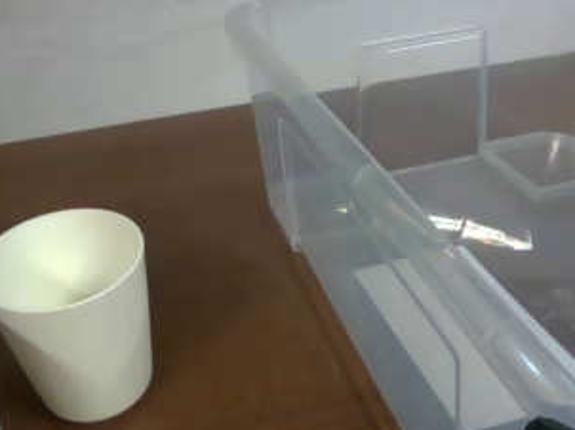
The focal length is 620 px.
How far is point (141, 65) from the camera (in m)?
0.579
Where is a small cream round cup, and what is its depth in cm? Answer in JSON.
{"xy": [61, 284], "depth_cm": 32.1}
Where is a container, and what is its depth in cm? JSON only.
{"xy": [543, 120], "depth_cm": 48.1}
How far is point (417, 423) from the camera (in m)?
0.249
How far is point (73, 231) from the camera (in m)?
0.309
